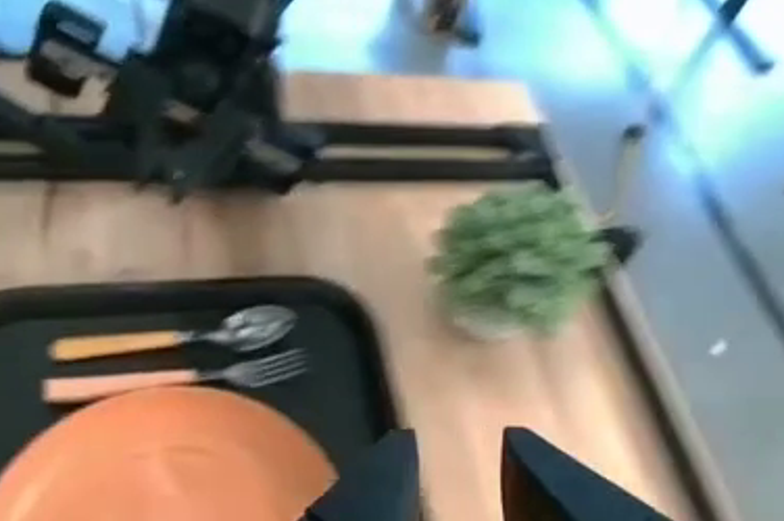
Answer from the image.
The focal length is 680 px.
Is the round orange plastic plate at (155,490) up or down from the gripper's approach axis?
Down.

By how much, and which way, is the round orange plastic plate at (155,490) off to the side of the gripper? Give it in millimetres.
196 mm to the left.

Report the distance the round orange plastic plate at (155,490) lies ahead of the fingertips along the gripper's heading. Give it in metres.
Around 0.33 m.

